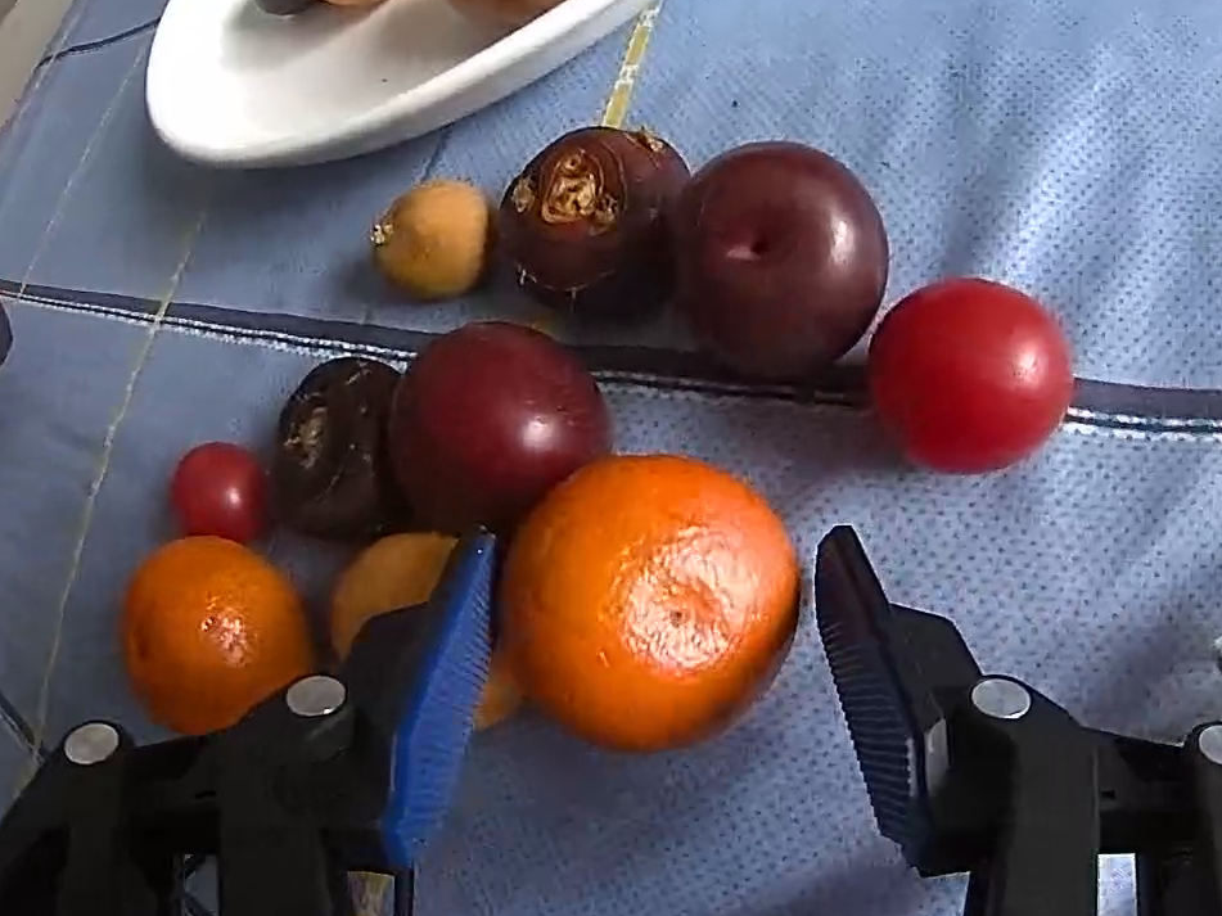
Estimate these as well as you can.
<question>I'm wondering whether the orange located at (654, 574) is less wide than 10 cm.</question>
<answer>yep</answer>
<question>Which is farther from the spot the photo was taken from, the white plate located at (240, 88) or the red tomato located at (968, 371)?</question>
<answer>the white plate</answer>
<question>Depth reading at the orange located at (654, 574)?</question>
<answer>10.3 cm</answer>
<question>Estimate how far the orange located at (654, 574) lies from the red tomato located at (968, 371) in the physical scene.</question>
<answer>5.3 cm</answer>
